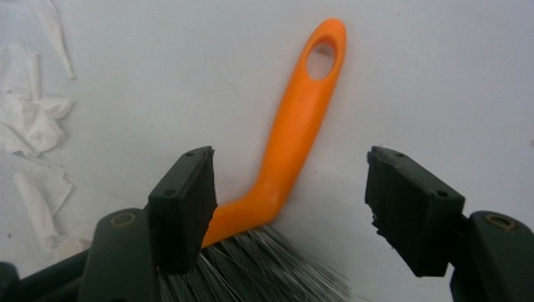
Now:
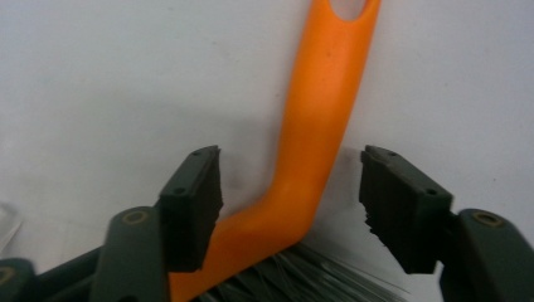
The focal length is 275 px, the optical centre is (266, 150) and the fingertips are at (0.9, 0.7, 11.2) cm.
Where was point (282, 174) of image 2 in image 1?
[264, 177]
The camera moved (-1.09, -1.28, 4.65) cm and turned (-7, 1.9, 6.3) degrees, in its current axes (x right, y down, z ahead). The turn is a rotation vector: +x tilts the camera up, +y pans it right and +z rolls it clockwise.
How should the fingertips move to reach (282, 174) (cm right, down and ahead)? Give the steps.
Same point in image 1: (264, 177)
Lens distortion: small
With the camera's turn undone = (264, 177) rotated by (7, -1.9, -6.3) degrees = (256, 144)
Disparity in y = 144 - 174 = -30 px
Pixels from centre = 144 - 150 = -6 px
Depth = (focal length · move down - pixels from centre · move ahead) / disparity = (275 · (-1.28) - (-6) · 4.65) / (-30) = (-352 - (-27.9)) / (-30) = -324.1 / (-30) = 10.8 cm
Right of the camera = (x - centre x) · depth / focal length = (282 - 266) · 10.8 / 275 = 0.6 cm
Down from the camera = (y - centre y) · depth / focal length = (174 - 150) · 10.8 / 275 = 0.9 cm
Offset = (right, down, depth) - fingertips = (0.6, 0.9, 10.8) - (0.9, 0.7, 11.2) = (-0.3, 0.2, -0.4) cm
Between the fingers? yes
